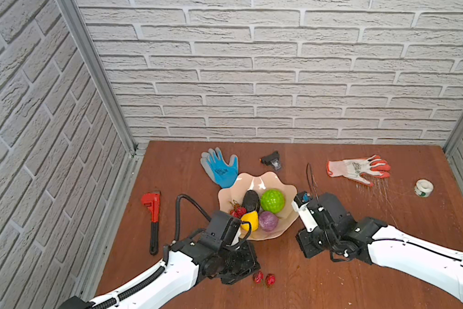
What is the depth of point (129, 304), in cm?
46.7
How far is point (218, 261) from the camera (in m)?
0.656
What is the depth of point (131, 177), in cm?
116.8
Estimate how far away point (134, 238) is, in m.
0.995
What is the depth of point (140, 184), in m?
1.133
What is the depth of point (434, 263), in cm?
51.9
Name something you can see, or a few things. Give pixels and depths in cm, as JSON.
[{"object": "green bumpy fake fruit", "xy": [273, 201], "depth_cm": 99.4}, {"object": "purple fake cabbage", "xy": [268, 221], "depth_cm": 96.7}, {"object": "white red work glove", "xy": [359, 169], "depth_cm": 117.7}, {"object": "black small relay part", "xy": [273, 159], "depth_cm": 118.7}, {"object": "blue work glove", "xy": [223, 174], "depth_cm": 114.4}, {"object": "white tape roll", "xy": [424, 187], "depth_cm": 110.5}]
